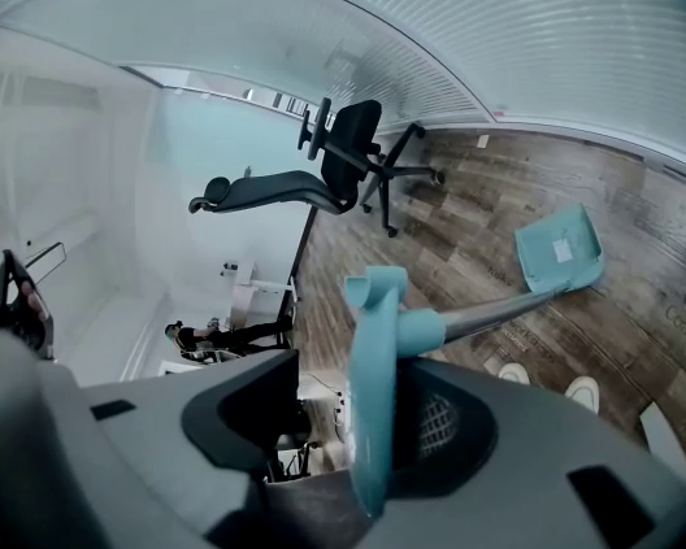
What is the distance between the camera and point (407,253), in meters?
Approximately 1.009 m.
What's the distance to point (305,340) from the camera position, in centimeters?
Approximately 215.2 cm.
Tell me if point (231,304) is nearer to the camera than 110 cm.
No.
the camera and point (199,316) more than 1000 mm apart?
Yes.
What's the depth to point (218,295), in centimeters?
Approximately 277.1 cm.
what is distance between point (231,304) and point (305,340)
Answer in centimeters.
Approximately 108.1 cm.
